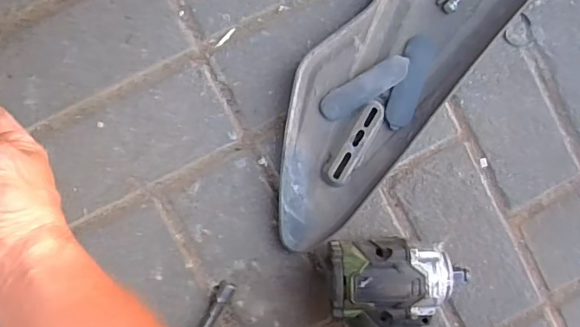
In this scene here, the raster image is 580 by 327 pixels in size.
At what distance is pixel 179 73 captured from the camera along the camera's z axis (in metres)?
0.49

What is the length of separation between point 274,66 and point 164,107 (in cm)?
11.2

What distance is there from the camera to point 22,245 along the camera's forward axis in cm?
31.3

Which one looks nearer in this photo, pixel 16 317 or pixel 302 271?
pixel 16 317

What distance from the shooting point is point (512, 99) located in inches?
19.46

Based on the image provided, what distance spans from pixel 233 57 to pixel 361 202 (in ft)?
0.61

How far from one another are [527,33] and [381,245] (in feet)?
0.86

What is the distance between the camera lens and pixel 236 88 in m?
0.49

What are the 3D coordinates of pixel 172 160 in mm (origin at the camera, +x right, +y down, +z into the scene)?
(-112, -4, 492)

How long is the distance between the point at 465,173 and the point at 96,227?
0.37 metres

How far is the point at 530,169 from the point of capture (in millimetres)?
505

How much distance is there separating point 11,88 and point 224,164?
0.688ft

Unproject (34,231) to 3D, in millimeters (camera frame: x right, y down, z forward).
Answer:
(-155, 41, 318)

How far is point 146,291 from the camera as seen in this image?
19.85 inches

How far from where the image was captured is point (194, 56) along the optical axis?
0.49 metres

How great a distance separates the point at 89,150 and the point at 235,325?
0.726 feet

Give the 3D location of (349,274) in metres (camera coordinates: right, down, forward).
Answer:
(0.052, 0.096, 0.438)

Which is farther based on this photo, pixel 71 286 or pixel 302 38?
pixel 302 38

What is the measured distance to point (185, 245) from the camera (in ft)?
1.64

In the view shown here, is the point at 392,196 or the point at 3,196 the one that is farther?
the point at 392,196

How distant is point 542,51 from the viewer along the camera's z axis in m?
0.50
